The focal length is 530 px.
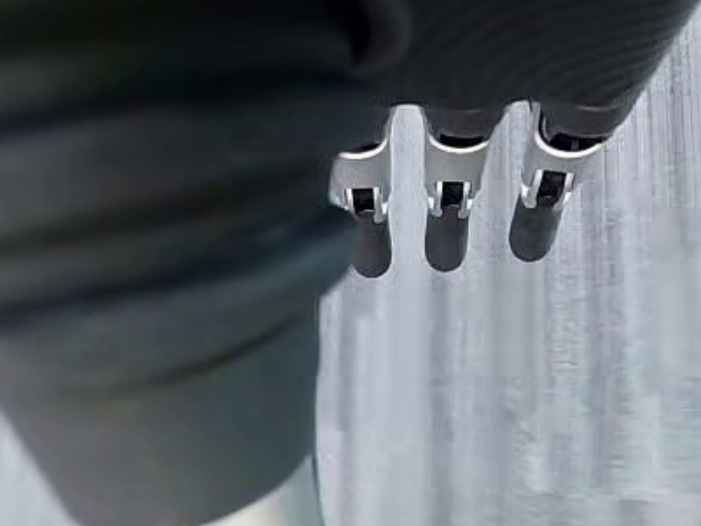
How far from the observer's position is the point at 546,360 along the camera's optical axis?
1.822 ft

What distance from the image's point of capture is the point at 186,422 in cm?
6.3

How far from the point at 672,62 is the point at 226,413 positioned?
674 millimetres

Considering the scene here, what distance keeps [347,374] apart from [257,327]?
0.615 meters

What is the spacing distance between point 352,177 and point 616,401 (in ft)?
1.621

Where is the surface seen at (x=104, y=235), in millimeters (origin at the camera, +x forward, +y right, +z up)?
(53, -23, 2)

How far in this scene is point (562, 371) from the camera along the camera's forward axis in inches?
21.50

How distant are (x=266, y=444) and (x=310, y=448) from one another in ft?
0.035

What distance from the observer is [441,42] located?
7.3 cm

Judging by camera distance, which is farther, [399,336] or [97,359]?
[399,336]

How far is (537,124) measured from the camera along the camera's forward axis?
0.124 m

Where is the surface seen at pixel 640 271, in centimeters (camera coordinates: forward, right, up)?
(53.4, 31.1, -0.8)

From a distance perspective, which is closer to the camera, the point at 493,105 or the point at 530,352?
the point at 493,105

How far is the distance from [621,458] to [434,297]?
271 mm

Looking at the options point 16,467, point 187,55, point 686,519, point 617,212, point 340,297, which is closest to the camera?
point 187,55

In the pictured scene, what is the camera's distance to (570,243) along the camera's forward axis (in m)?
0.572

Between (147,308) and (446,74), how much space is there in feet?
0.172

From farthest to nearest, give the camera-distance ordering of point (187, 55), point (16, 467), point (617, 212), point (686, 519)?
point (16, 467) > point (617, 212) > point (686, 519) > point (187, 55)

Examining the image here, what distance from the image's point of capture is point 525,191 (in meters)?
0.154

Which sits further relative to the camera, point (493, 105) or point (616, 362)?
point (616, 362)

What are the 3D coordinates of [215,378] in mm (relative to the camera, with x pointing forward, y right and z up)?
(63, -16, -14)

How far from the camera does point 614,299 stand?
1.767 feet

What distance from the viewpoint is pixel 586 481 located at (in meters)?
0.510
